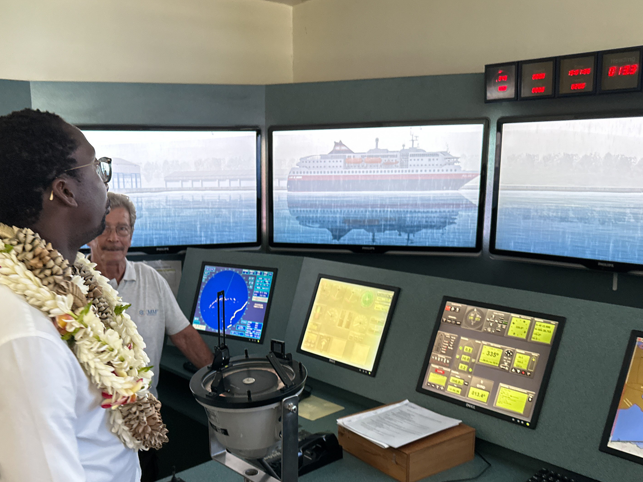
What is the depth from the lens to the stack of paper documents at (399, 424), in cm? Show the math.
Edge pixels: (337, 422), (460, 422)
Actual size across the view: about 36.4 cm
Size in pixels = 460 - 337 = 123 px
Focal length: about 620 px
Depth = focal length * actual size / size in pixels = 620 * 36.4 / 123 = 183.5 cm
